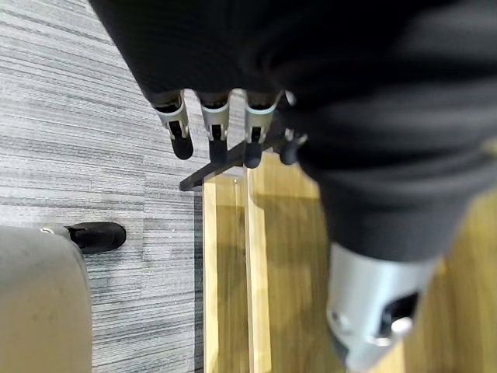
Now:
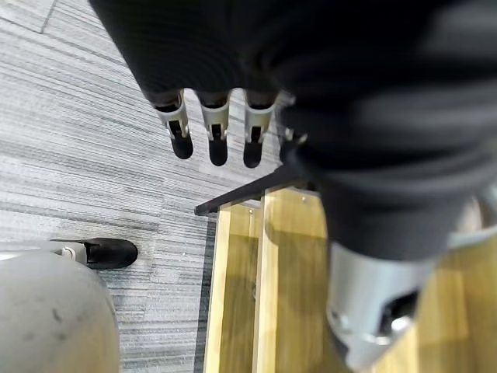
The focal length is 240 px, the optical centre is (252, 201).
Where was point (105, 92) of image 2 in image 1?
[67, 68]
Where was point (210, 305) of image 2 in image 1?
[204, 275]
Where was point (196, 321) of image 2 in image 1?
[192, 292]
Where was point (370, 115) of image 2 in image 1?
on the gripper
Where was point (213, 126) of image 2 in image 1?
on the gripper
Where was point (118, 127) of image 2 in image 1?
[86, 104]
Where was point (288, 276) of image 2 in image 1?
[276, 239]
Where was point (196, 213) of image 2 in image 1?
[181, 188]
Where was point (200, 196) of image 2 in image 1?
[183, 171]
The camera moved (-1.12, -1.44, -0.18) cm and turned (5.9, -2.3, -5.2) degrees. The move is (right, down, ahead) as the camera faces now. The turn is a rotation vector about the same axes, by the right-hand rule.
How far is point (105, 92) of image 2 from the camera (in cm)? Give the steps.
Same point in image 1: (67, 68)
Lens distortion: small
Corrected for the turn = (67, 68) rotated by (-5.9, 2.3, 5.2) degrees = (101, 88)
Parallax in x = 101 − 105 = -4 px, too small to triangulate
Depth ≈ 58.1 cm
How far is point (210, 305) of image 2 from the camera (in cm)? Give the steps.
Same point in image 1: (204, 275)
Lens distortion: small
Corrected for the turn = (204, 275) rotated by (-5.9, 2.3, 5.2) degrees = (205, 298)
Parallax in y = 298 − 305 = -7 px, too small to triangulate
Depth ≈ 54.0 cm
